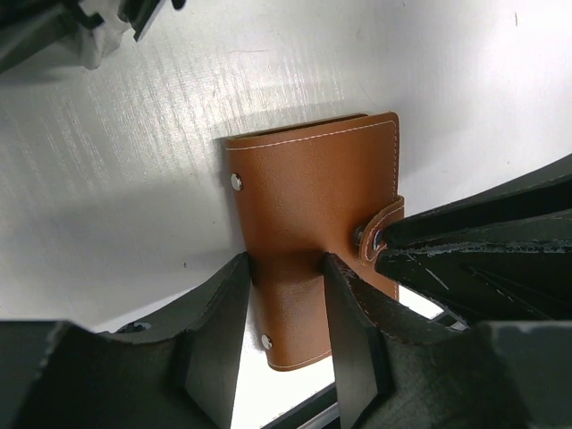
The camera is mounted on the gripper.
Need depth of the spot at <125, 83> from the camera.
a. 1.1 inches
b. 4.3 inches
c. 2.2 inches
b. 4.3 inches

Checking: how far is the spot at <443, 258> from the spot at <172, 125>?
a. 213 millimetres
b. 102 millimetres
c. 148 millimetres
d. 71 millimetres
b. 102 millimetres

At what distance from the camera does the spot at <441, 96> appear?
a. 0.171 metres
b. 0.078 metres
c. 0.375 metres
a. 0.171 metres

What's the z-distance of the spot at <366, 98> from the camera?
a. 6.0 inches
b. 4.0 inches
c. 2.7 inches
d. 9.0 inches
a. 6.0 inches

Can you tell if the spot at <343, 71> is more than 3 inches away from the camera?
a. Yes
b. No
a. Yes

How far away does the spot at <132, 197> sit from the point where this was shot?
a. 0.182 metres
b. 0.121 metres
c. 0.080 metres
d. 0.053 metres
b. 0.121 metres

